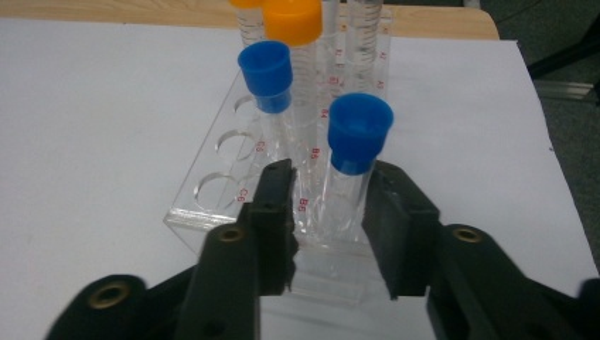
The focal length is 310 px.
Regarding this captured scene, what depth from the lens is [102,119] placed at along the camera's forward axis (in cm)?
25.4

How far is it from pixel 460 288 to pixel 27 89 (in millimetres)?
377

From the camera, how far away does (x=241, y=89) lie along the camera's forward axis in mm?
157

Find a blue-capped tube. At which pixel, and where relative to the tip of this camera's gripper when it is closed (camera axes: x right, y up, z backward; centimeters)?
(350,163), offset (0.4, 0.8, 3.4)

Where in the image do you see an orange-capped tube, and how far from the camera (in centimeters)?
[295,27], 10.2 centimeters

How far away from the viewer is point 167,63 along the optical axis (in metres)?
0.294

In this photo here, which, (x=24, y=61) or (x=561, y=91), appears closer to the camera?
(x=24, y=61)

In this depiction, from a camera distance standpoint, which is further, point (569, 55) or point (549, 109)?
point (549, 109)

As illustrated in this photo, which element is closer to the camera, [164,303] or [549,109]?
[164,303]

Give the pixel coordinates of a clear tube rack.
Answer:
[234, 206]

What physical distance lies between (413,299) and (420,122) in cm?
12.8

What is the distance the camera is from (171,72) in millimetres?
285

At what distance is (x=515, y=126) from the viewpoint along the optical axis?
0.220m

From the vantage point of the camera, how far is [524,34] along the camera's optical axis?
50.09 inches

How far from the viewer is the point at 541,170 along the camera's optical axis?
198 millimetres

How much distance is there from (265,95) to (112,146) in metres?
0.193

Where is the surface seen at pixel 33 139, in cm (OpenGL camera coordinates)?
(-21.6, 2.4, -24.7)

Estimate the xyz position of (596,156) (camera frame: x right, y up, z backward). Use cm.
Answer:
(89.5, 4.0, -92.2)

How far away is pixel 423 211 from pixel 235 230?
44mm

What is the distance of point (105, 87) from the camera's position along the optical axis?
280 mm
